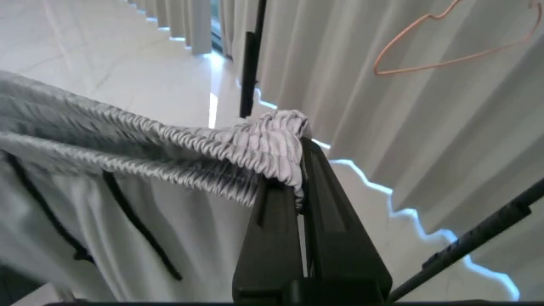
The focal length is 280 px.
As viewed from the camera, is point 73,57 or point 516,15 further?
point 73,57

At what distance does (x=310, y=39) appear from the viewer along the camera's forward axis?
1.359 m

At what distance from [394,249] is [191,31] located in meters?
1.906

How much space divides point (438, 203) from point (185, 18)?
2.003 m

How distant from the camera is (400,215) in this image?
4.379 feet

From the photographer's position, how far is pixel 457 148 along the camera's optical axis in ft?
3.404

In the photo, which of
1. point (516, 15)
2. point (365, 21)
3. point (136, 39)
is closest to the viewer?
point (516, 15)

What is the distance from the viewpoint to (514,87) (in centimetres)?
85.3

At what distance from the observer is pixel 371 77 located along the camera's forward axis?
118.0 centimetres

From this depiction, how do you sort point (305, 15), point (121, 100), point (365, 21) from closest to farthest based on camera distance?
point (365, 21)
point (305, 15)
point (121, 100)

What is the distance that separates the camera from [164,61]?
1978 mm

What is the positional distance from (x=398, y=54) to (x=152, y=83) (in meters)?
1.452

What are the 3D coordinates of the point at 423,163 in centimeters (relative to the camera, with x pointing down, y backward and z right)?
(5.3, -117.4, 67.2)

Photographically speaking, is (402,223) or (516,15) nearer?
(516,15)

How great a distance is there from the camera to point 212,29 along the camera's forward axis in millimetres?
2109

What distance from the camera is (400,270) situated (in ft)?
3.757

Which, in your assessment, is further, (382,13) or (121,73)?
(121,73)

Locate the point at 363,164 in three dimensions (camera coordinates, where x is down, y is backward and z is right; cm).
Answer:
(6.9, -145.4, 50.5)

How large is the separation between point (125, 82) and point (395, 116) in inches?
62.77

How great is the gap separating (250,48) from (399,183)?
979mm

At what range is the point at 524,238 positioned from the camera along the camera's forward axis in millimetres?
1007

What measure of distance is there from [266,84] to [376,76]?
2.457 feet

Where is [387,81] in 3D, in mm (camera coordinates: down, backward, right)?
(-298, -1159, 505)
